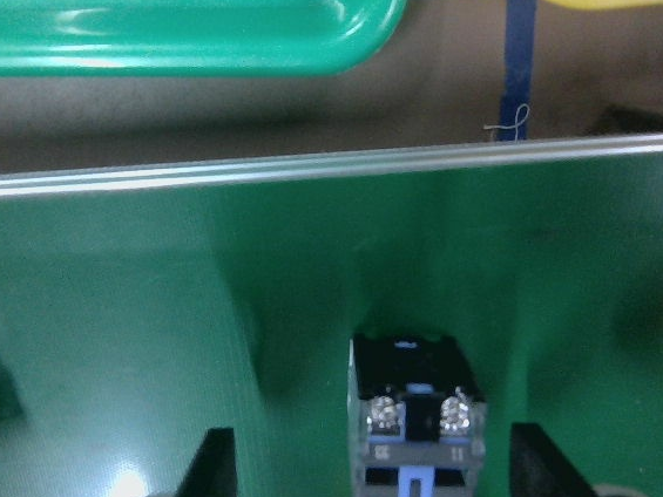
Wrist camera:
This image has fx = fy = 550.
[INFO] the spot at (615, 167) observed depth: 13.3 cm
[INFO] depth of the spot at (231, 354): 15.2 cm
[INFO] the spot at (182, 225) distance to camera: 13.9 cm
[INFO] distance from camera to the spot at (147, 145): 20.1 cm
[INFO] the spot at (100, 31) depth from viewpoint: 17.3 cm
